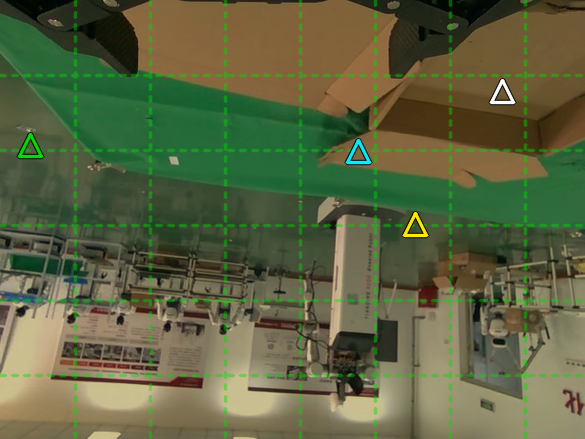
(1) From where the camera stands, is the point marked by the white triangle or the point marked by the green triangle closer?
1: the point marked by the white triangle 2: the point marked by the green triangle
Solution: 1
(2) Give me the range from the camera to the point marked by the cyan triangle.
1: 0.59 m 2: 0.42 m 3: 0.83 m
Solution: 1
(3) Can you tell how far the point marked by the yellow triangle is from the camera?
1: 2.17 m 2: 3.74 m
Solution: 2
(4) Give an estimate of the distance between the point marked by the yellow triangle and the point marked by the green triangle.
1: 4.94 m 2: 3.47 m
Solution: 2
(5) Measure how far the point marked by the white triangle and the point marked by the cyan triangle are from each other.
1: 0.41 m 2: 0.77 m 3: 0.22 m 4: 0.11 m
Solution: 3
